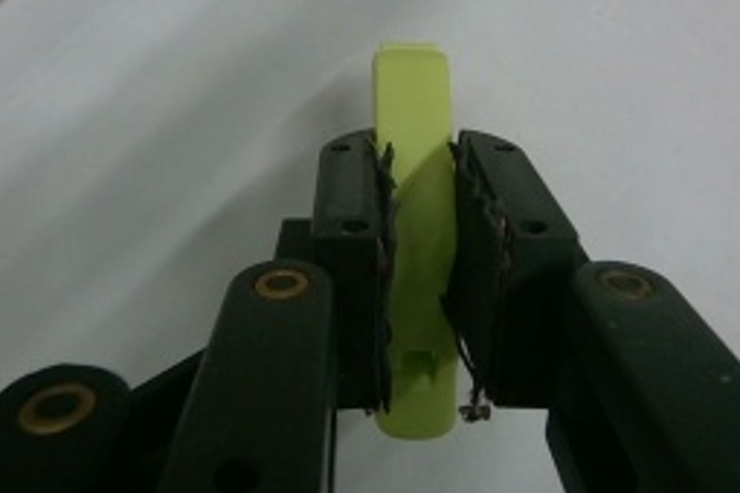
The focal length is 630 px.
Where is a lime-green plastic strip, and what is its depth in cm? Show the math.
Pixel: (410, 65)
Opposite edges: (414, 44), (418, 436)
Size in pixels = sqrt((418 - 414)^2 + (436 - 44)^2) = 392 px
Real size: about 5.9 cm
Depth = focal length * real size / size in pixels = 630 * 5.9 / 392 = 9.5 cm
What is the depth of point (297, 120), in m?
0.134
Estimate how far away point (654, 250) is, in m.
0.132
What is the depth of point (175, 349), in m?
0.120
